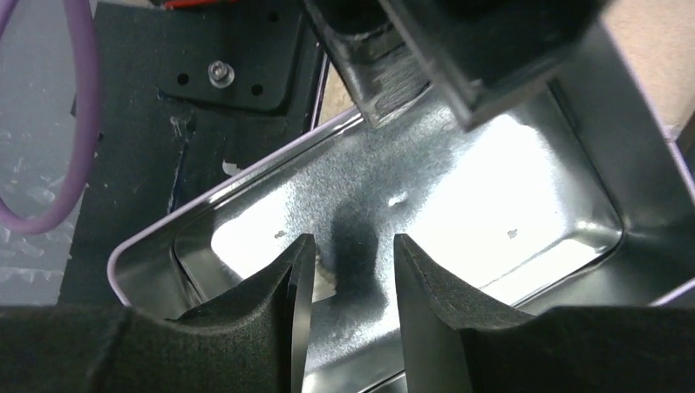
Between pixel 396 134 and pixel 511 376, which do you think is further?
pixel 396 134

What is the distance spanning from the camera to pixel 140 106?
0.203 meters

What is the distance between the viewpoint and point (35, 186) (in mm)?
203

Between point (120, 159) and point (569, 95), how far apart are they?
223 mm

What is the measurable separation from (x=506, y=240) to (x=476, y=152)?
0.045 metres

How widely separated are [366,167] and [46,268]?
17.3 centimetres

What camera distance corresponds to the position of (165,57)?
20.1 cm

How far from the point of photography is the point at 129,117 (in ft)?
0.665

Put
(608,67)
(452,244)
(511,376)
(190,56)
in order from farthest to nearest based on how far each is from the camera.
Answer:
(190,56) > (452,244) > (608,67) > (511,376)

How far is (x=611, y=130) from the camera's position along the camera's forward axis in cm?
15.4

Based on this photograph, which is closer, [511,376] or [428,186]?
[511,376]

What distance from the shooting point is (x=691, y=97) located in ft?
0.607

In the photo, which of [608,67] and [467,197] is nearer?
[608,67]

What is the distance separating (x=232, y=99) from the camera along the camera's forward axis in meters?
0.196

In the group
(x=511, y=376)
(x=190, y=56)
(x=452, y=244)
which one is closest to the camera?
(x=511, y=376)

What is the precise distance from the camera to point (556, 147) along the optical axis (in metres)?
0.177

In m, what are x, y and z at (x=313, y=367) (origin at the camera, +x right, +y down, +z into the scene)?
(-0.016, 0.082, 0.181)

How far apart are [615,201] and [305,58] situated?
167 mm

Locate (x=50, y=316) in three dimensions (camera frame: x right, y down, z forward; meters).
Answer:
(-0.026, 0.011, 0.034)

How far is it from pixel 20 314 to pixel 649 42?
0.848 feet

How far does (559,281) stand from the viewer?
0.570 feet

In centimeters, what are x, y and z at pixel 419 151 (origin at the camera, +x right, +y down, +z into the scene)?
(3.4, -2.1, 17.9)

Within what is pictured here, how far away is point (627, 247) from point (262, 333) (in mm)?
172
